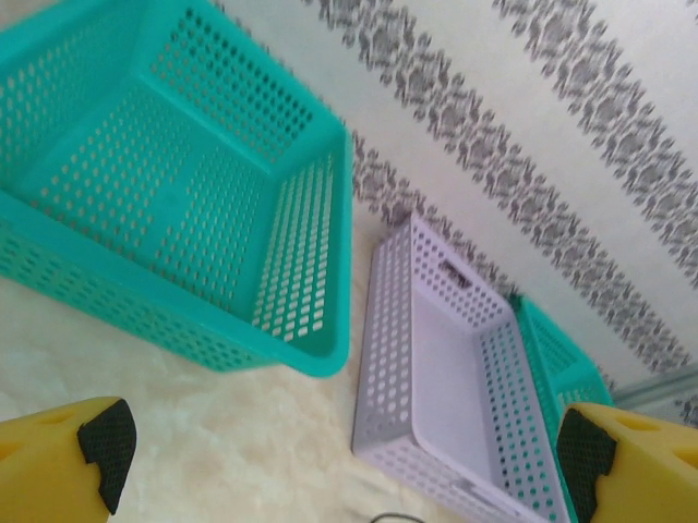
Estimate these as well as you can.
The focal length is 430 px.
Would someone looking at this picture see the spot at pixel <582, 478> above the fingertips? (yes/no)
no

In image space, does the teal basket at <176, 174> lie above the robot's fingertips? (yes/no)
yes

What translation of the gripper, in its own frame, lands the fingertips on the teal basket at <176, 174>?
left 16.4 centimetres, down 3.1 centimetres, forward 34.0 centimetres

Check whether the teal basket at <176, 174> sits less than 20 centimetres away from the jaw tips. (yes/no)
no

